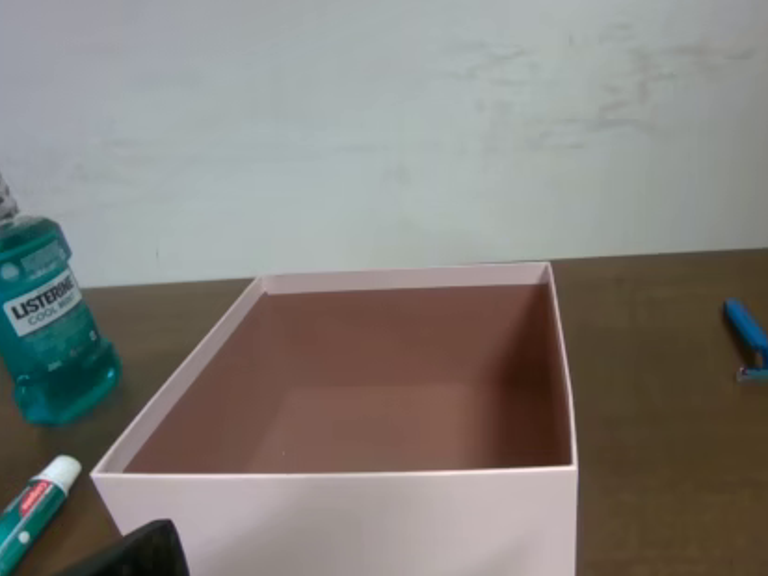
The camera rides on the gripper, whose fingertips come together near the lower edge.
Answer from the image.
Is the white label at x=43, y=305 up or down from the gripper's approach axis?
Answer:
Down.
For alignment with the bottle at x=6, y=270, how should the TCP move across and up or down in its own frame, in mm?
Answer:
Left by 301 millimetres; down by 51 millimetres.
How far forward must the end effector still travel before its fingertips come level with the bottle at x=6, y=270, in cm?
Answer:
29.0 centimetres.
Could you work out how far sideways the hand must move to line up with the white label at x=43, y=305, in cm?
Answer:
Left by 29.1 centimetres.
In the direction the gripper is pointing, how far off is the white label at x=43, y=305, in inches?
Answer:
11.8 inches.
